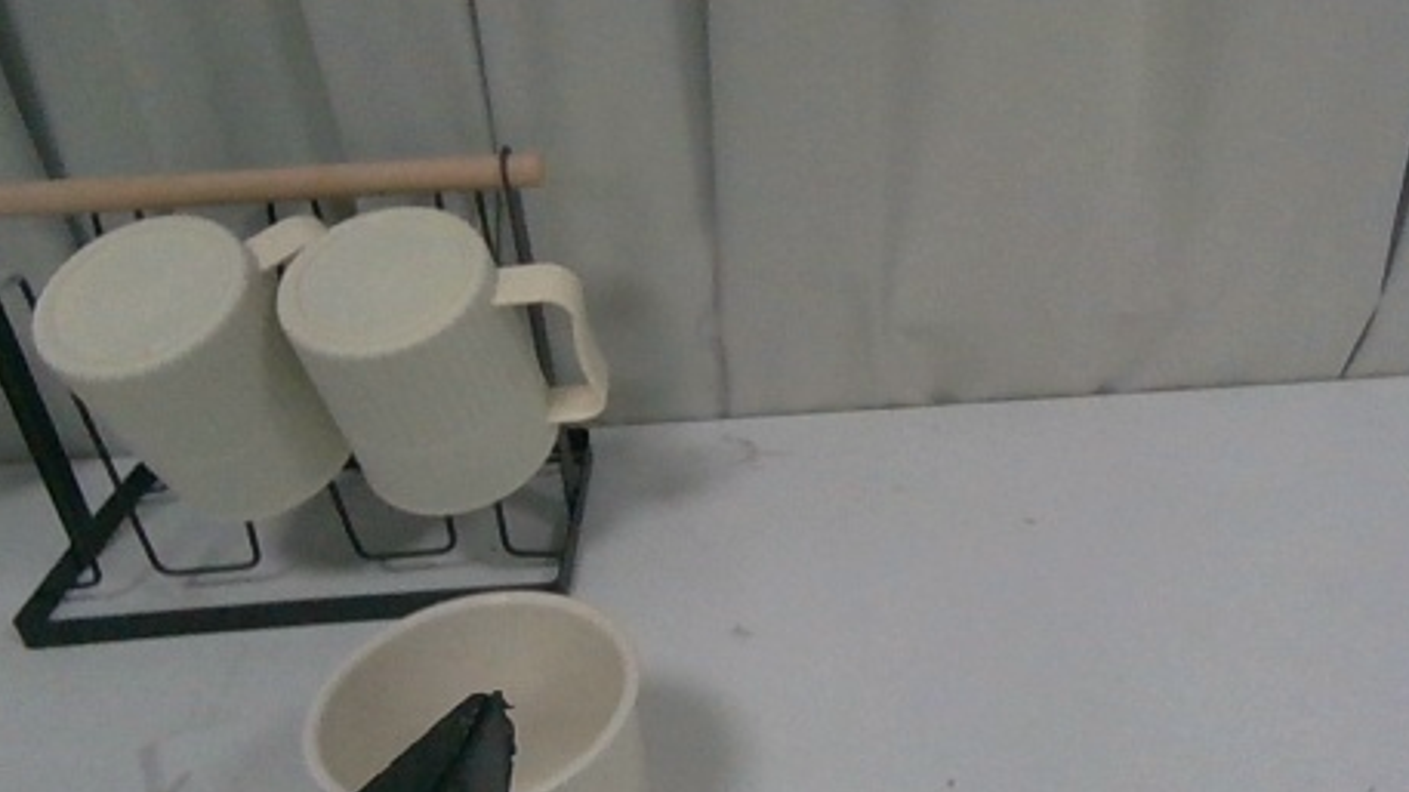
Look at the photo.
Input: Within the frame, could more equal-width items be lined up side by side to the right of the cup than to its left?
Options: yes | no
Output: yes
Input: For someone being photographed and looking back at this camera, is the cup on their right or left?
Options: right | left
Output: right
